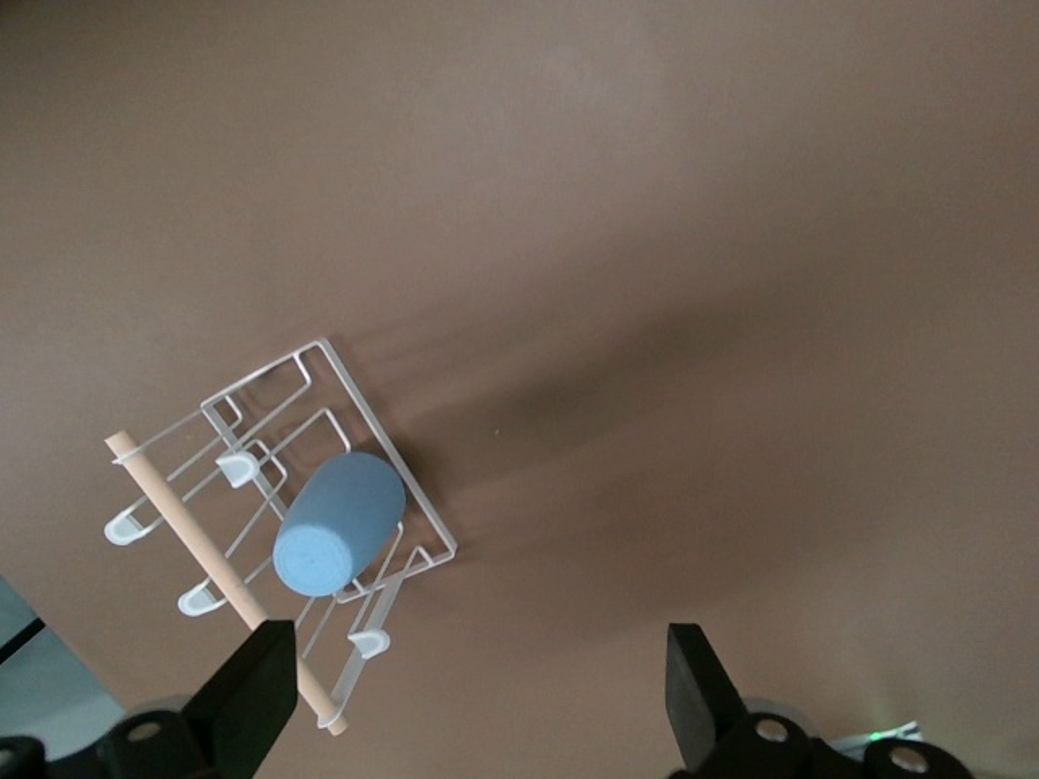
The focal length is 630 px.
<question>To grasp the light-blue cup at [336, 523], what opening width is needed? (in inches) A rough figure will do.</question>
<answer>I'd put it at 3 in.</answer>
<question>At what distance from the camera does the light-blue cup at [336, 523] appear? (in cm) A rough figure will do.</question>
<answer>It's about 43 cm away.</answer>
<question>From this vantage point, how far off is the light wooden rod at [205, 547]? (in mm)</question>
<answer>The camera is 394 mm from the light wooden rod at [205, 547].</answer>
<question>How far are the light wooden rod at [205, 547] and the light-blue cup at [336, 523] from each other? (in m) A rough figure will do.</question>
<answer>Estimated: 0.08 m.</answer>
